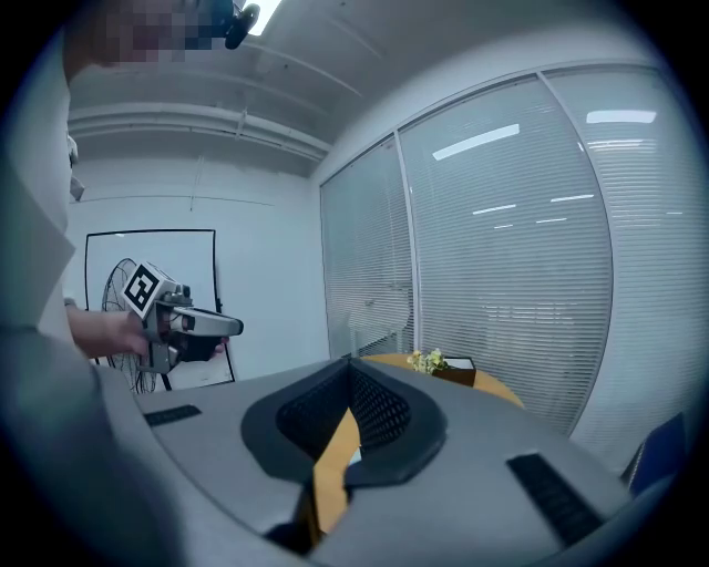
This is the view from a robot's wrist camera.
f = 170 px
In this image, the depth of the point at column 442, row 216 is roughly 92 centimeters.
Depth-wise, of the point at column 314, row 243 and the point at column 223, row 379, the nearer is the point at column 223, row 379.
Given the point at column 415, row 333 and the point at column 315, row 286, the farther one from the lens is the point at column 315, row 286.
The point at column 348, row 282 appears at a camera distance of 161 centimeters.
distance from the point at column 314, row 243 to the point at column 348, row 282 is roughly 77 centimeters
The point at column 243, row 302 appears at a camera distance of 153 centimeters.
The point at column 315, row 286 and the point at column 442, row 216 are 157 centimeters apart.
